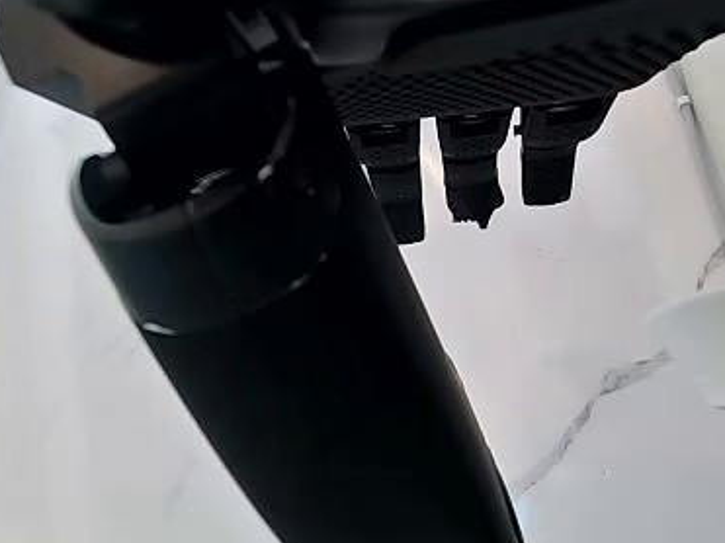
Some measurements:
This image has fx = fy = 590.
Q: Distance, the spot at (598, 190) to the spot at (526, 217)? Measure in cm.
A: Roughly 6 cm.
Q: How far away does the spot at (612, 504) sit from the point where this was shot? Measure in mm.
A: It's roughly 445 mm from the lens.
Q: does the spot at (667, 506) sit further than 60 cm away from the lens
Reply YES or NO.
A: NO.
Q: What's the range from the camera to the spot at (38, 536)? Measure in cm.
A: Roughly 61 cm from the viewpoint.
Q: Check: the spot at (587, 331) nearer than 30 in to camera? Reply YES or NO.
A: YES.
